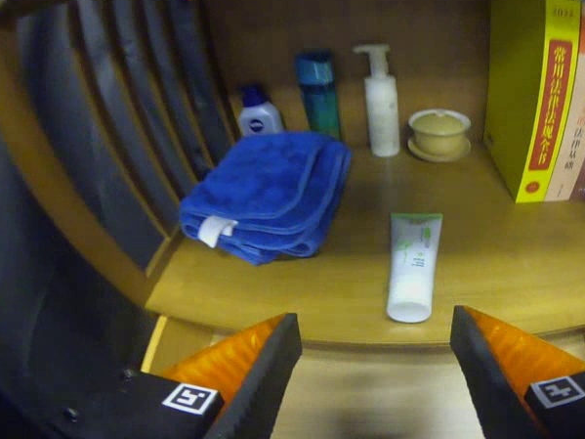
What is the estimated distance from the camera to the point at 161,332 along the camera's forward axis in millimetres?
318

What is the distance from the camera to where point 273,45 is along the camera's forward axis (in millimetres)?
393

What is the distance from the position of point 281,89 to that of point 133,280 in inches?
14.13

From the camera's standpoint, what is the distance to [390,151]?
1.441 ft

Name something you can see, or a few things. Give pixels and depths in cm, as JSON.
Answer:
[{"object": "teal bottle", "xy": [318, 93], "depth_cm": 38.9}, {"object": "folded blue towel", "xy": [267, 196], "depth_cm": 32.3}, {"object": "blue cap", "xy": [253, 93], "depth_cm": 42.4}, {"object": "white pump bottle", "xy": [381, 101], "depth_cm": 38.4}, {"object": "tan lidded bowl", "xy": [439, 133], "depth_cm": 35.5}, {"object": "wooden countertop", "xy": [522, 259], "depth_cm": 25.2}]

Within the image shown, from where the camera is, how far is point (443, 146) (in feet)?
1.217

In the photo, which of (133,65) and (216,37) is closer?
(133,65)

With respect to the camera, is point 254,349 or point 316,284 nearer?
point 254,349

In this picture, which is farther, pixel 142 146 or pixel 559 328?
pixel 142 146

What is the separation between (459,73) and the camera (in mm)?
352

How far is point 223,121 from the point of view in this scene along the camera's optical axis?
48.3 centimetres

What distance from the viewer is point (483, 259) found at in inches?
10.59

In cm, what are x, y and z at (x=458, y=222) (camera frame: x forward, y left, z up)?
(31.4, -17.8, -0.6)

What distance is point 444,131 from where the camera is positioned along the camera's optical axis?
35.3 centimetres

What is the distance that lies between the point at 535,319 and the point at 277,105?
465 millimetres

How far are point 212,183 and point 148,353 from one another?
234mm

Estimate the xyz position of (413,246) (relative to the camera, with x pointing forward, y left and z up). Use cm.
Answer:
(27.2, -10.7, -3.0)

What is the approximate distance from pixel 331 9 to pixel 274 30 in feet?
0.284
